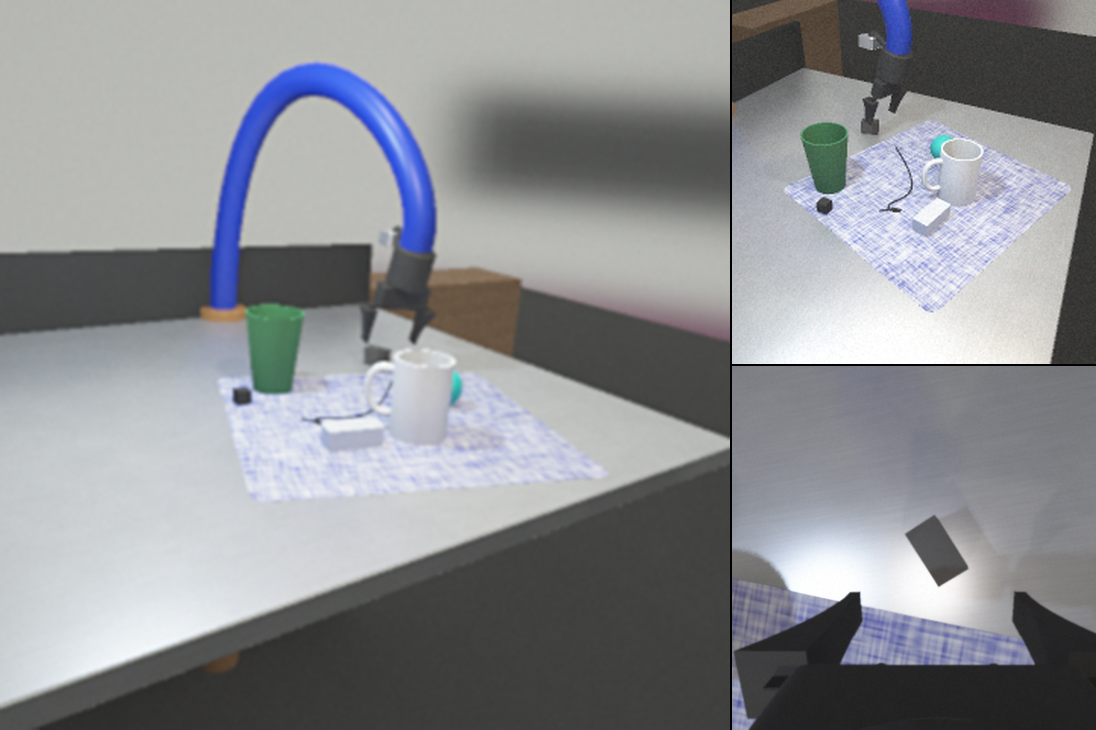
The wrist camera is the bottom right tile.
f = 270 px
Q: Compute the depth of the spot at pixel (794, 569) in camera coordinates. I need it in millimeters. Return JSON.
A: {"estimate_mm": 213}
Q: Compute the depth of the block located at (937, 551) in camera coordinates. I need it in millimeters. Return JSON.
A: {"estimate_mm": 164}
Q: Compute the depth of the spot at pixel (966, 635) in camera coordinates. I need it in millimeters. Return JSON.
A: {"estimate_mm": 190}
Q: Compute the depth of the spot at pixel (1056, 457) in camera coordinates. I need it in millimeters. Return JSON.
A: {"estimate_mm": 178}
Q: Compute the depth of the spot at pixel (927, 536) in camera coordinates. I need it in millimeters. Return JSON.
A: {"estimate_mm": 165}
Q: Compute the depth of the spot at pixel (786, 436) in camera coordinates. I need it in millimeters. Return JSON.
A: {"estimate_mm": 212}
